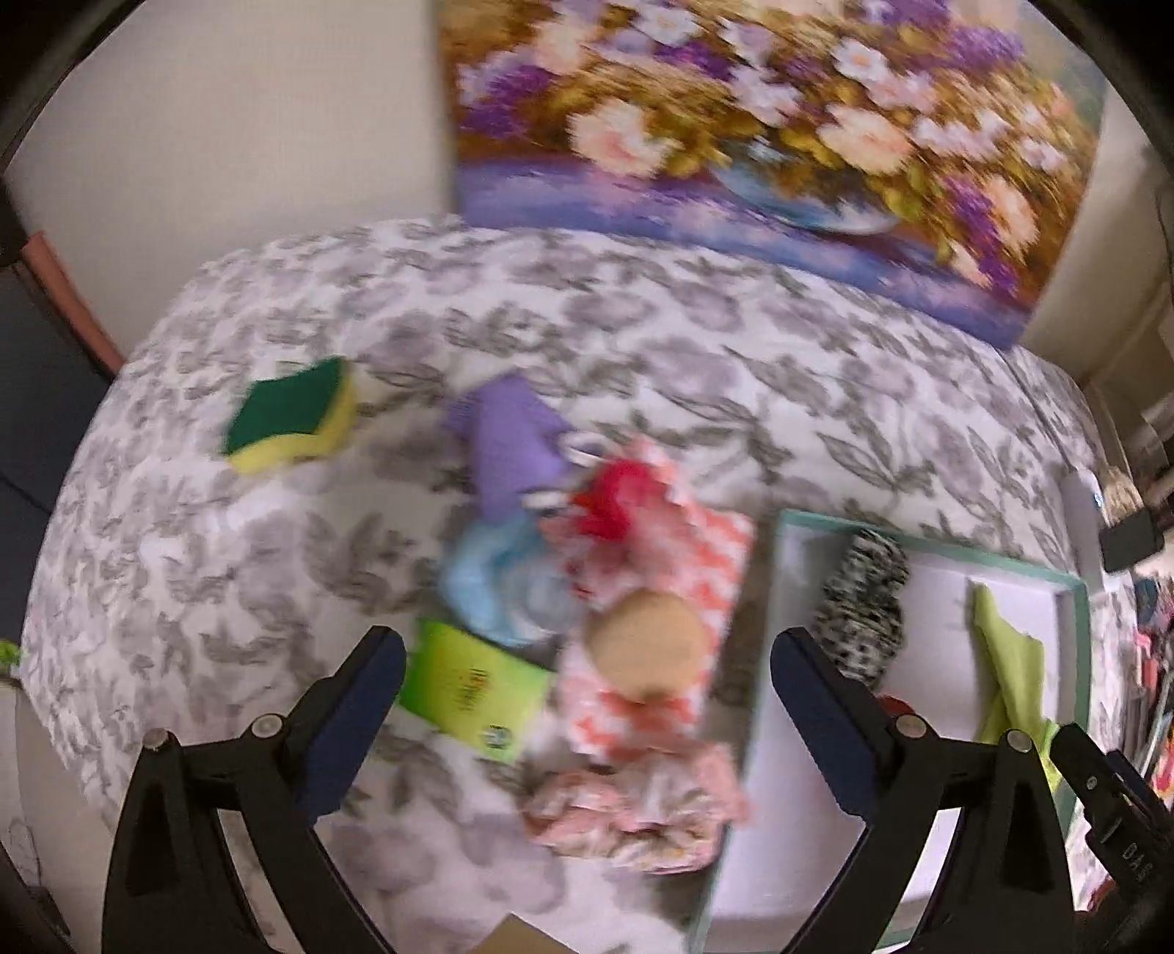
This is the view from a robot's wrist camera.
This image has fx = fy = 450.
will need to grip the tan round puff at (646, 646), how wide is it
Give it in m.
about 0.049 m
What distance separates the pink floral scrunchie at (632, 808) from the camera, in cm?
about 15.5 cm
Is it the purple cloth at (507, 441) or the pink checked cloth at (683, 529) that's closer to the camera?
the pink checked cloth
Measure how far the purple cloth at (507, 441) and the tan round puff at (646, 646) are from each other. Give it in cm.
about 11.7 cm
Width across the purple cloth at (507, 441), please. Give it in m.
about 0.053 m
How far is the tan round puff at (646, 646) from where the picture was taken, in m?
about 0.177 m
